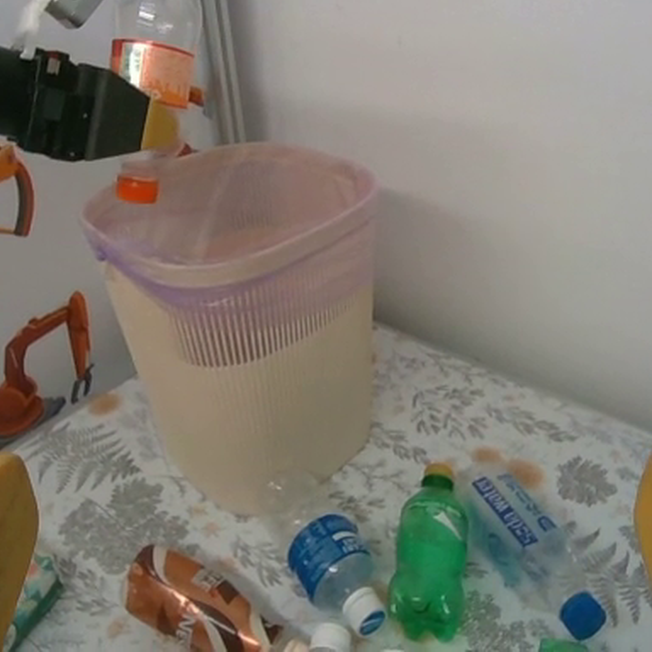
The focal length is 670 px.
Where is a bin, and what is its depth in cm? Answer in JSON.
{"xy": [245, 347], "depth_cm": 55.9}
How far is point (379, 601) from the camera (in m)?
0.533
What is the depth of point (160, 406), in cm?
67.3
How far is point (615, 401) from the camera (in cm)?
79.3
